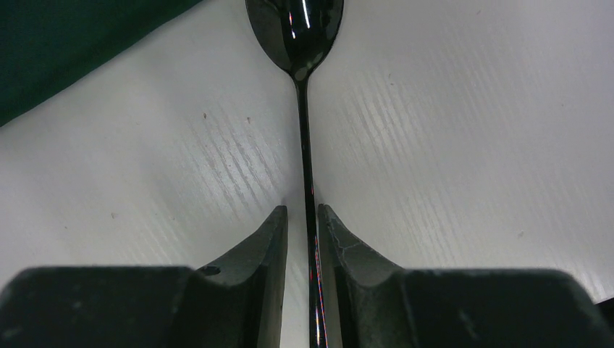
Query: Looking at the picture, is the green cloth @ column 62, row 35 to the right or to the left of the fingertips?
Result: left
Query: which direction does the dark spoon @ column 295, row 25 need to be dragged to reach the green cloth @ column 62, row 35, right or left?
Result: left
